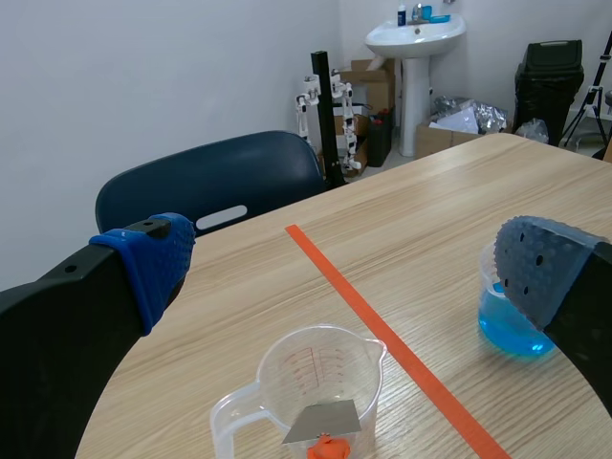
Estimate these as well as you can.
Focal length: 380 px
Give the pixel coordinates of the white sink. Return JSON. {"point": [414, 29]}
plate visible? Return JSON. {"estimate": false}
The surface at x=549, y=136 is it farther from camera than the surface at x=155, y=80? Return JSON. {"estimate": true}
